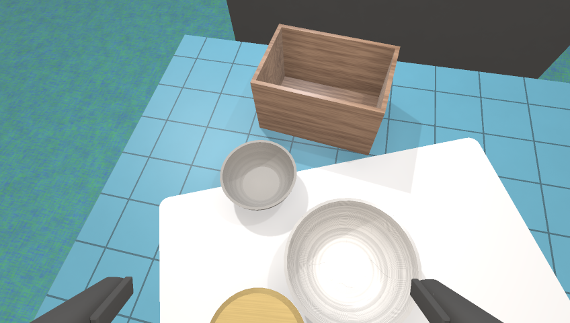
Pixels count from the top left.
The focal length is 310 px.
Tell me how far into the scene the bowl at x=258, y=175 sits, measured from the camera. In metres, please.
=> 0.379 meters
I need to know whether the bin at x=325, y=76 is less than 0.6 meters from the hand's fingertips.
=> Yes
Tell me how far into the scene the bowl at x=351, y=264 sits, measured from the camera. In metres, please.
=> 0.326 meters
Moving forward 0.3 meters along where it's aimed, does the hand stay short of point x=125, y=266?
=> No
Please estimate how far point x=333, y=175 lies ahead of the gripper tips along its pointing axis. In metres, please.
=> 0.276 meters
How close are the fingertips to point x=163, y=200, distance-wise? In metres, please.
=> 0.308 meters
Is the bowl at x=258, y=175 on the gripper's line, within 0.02 meters?
=> No
What's the lateral misalignment of the bowl at x=351, y=264 relative to the jaws? In metres, please.
=> 0.078 meters to the right
